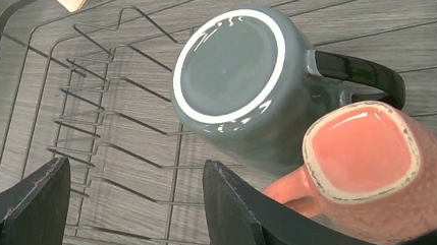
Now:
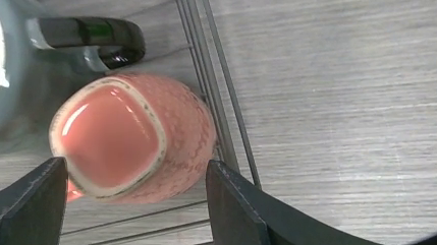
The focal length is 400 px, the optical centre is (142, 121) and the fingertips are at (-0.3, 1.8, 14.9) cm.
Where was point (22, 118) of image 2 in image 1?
[274, 127]
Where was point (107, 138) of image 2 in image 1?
[359, 149]
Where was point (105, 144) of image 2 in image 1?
[355, 154]
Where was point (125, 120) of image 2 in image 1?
[382, 137]
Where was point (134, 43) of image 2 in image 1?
[396, 92]
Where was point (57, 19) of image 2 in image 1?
[331, 54]
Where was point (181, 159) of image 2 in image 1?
[424, 202]
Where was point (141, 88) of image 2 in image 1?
[403, 116]
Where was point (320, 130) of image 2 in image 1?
out of view
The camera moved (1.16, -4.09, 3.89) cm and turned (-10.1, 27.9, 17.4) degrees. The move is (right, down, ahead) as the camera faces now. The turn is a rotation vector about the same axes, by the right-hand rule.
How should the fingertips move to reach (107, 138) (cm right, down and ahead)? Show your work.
In image 1: (359, 149)
Lens distortion: small
Corrected for the turn = (359, 149) rotated by (10.1, -27.9, -17.4) degrees = (138, 48)
Shift in y = 48 - 138 = -90 px
Pixels from centre = 48 - 121 = -73 px
Depth = (focal length × move down - pixels from centre × move ahead) / shift = (400 × (-4.09) - (-73) × 3.89) / (-90) = (-1636 - (-283.97)) / (-90) = -1352.03 / (-90) = 15.0 cm
Right of the camera = (x - centre x) × depth / focal length = (107 - 142) × 15.0 / 400 = -1.3 cm
Down from the camera = (y - centre y) × depth / focal length = (138 - 121) × 15.0 / 400 = 0.6 cm
Offset = (right, down, depth) - fingertips = (-1.3, 0.6, 15.0) - (-0.3, 1.8, 14.9) = (-1.0, -1.2, 0.1) cm
If I closed now, would that point be between the fingertips? maybe
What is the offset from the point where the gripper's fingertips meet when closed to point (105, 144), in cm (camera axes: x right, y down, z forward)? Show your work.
In image 1: (355, 154)
Lens distortion: small
Corrected for the turn = (355, 154) rotated by (10.1, -27.9, -17.4) degrees = (136, 53)
Shift in y = 53 - 144 = -91 px
Pixels from centre = 53 - 121 = -68 px
Depth = (focal length × move down - pixels from centre × move ahead) / shift = (400 × (-4.09) - (-68) × 3.89) / (-91) = (-1636 - (-264.52)) / (-91) = -1371.48 / (-91) = 15.1 cm
Right of the camera = (x - centre x) × depth / focal length = (105 - 142) × 15.1 / 400 = -1.4 cm
Down from the camera = (y - centre y) × depth / focal length = (144 - 121) × 15.1 / 400 = 0.9 cm
Offset = (right, down, depth) - fingertips = (-1.4, 0.9, 15.1) - (-0.3, 1.8, 14.9) = (-1.1, -0.9, 0.2) cm
If I closed now, would that point be between the fingertips? maybe
